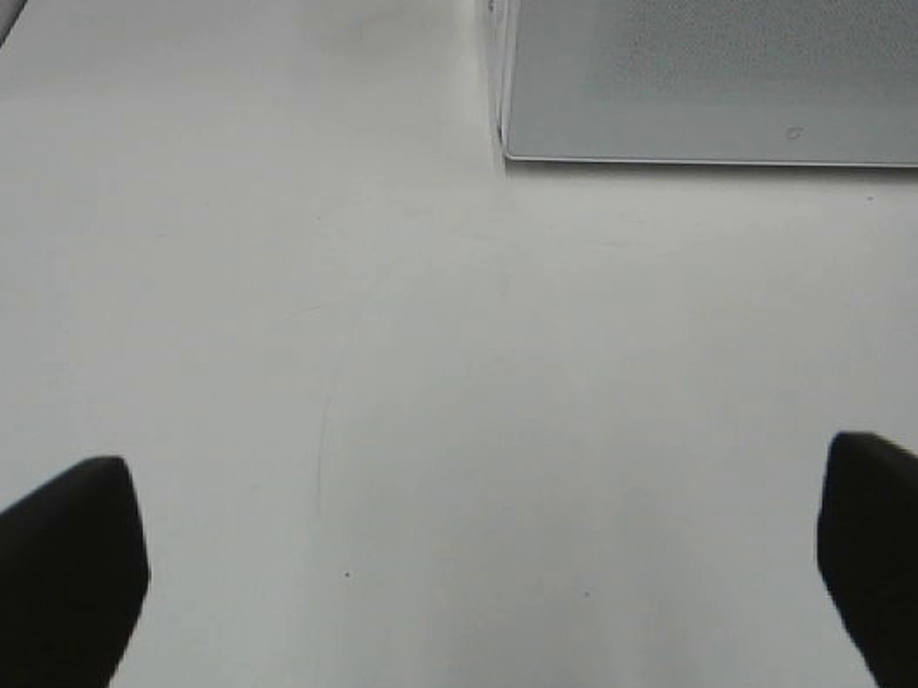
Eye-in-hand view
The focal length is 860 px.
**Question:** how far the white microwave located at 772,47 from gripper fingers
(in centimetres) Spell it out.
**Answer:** Forty-four centimetres

